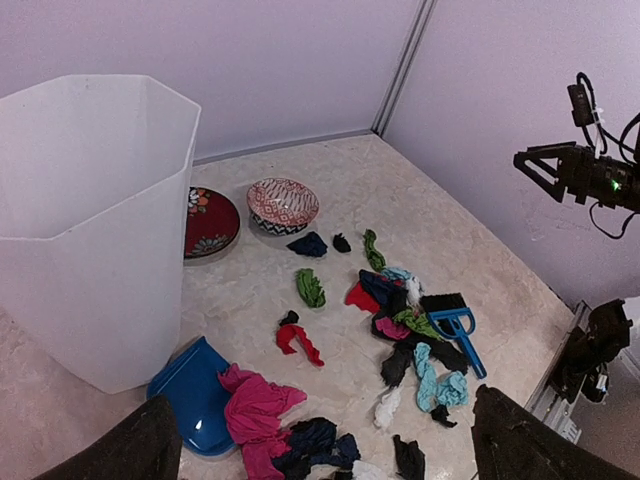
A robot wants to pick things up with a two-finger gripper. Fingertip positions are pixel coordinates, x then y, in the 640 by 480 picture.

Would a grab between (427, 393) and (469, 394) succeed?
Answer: No

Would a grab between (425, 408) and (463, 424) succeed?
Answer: Yes

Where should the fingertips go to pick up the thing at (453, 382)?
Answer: [[435, 374], [463, 414]]

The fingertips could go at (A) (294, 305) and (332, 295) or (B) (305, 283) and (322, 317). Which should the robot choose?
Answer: A

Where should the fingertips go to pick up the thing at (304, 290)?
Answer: [[300, 265], [320, 313]]

